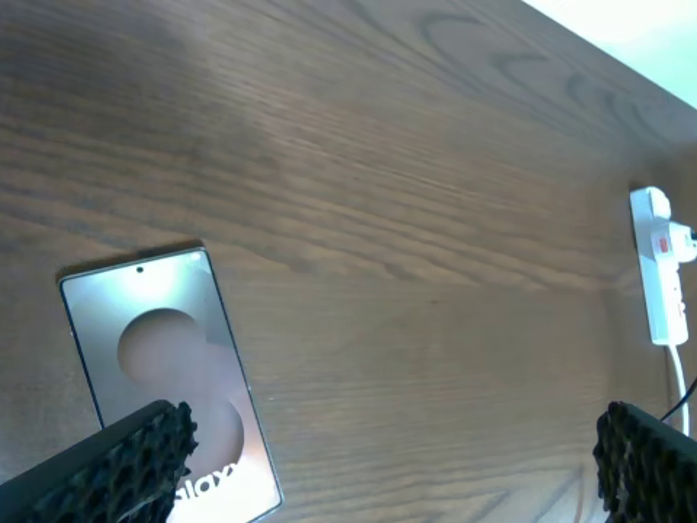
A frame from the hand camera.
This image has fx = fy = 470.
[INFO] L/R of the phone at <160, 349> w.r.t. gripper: left
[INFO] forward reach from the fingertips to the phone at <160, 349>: 14.0 cm
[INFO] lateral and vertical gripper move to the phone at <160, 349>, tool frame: 12.9 cm to the left, 8.5 cm down
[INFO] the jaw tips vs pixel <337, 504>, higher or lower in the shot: higher
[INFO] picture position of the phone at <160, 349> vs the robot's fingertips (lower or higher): higher
